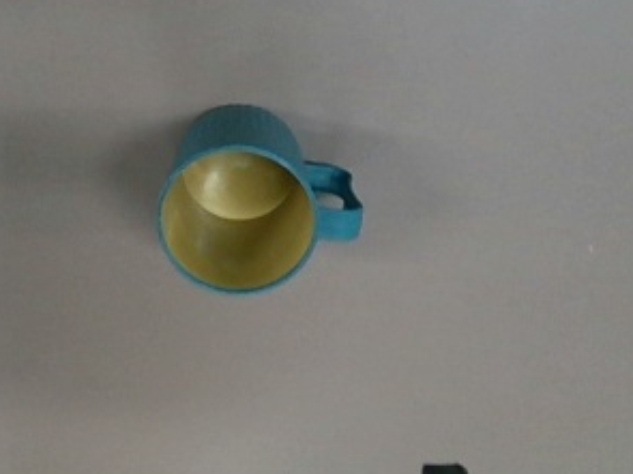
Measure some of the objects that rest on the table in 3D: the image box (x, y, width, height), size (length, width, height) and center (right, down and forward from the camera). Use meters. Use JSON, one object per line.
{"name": "blue mug", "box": [159, 105, 204, 189], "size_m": [0.103, 0.091, 0.072], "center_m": [-0.037, -0.029, 0.472]}

